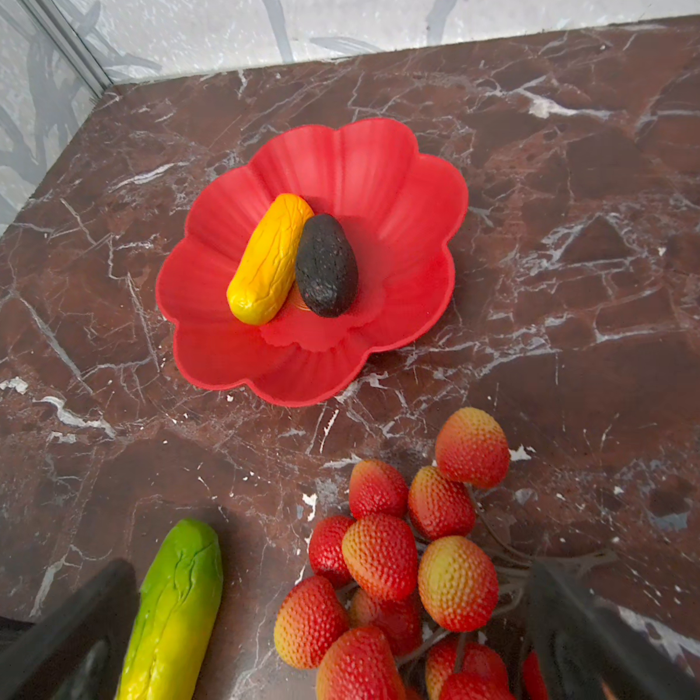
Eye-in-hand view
how much to nudge the hand left or right for the strawberry-like fruit at (471, 445)
75 mm to the right

Is the strawberry at (440, 506) within a radius of 300 mm around the gripper fingertips? (yes/no)
yes

How far must the jaws travel forward to reach the level of the red scalloped fruit bowl at (394, 193)?
~291 mm

I want to know how far the strawberry-like fruit at (471, 445) is from the camera.
~200 mm

Report the horizontal and vertical correction that brings the gripper in line with the red scalloped fruit bowl at (394, 193).
61 mm to the right, 50 mm up

